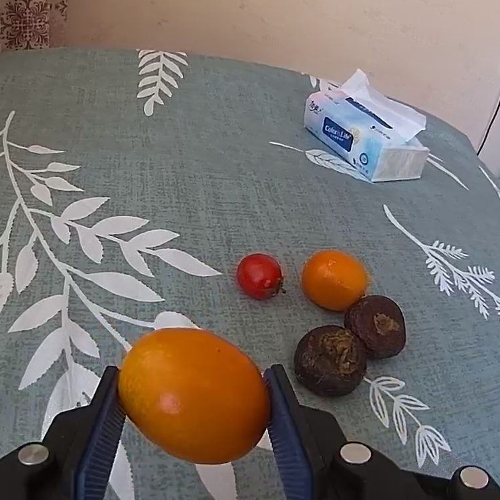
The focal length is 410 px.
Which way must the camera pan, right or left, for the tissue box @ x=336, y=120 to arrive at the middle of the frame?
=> right
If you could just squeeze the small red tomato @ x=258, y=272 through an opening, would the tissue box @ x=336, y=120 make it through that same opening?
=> no
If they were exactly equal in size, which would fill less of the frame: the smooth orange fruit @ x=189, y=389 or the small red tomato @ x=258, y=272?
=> the small red tomato
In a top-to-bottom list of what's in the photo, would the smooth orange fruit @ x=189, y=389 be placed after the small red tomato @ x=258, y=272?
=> yes
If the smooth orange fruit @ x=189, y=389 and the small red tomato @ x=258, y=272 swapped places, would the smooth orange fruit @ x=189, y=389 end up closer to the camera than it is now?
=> no
